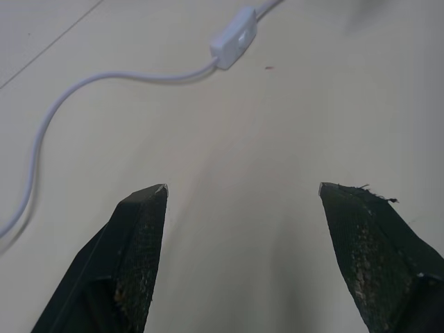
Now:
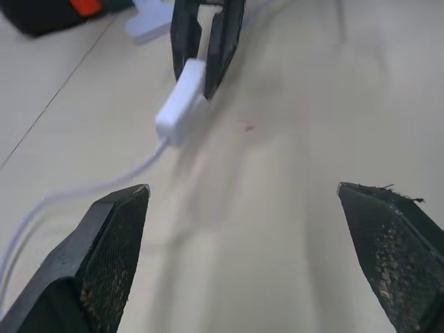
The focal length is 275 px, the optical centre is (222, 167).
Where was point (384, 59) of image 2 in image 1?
[398, 47]
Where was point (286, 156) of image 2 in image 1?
[286, 110]
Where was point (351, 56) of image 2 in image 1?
[369, 38]
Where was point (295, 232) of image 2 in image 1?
[277, 171]
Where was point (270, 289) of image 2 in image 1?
[245, 210]
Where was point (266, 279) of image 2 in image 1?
[242, 202]
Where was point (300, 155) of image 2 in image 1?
[298, 112]
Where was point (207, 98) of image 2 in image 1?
moved
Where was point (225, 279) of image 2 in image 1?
[208, 196]
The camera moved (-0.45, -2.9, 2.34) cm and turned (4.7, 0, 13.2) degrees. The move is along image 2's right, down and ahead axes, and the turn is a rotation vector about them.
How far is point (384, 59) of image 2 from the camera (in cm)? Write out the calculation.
Match in image 1: (398, 47)
Lens distortion: small
Corrected for the turn = (398, 47) rotated by (-4.7, 0, -13.2) degrees = (363, 38)
Shift in x = 363 - 384 = -21 px
Pixels from centre = 363 - 222 = 141 px
Depth = (focal length * move right - pixels from centre * move ahead) / shift = (275 * (-0.45) - 141 * 2.34) / (-21) = (-123.75 - 329.94) / (-21) = -453.69 / (-21) = 21.6 cm
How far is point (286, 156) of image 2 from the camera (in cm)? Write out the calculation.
Match in image 1: (286, 110)
Lens distortion: small
Corrected for the turn = (286, 110) rotated by (-4.7, 0, -13.2) degrees = (273, 120)
Shift in y = 120 - 156 = -36 px
Pixels from centre = 120 - 167 = -47 px
Depth = (focal length * move down - pixels from centre * move ahead) / shift = (275 * (-2.9) - (-47) * 2.34) / (-36) = (-797.5 - (-109.98)) / (-36) = -687.52 / (-36) = 19.1 cm
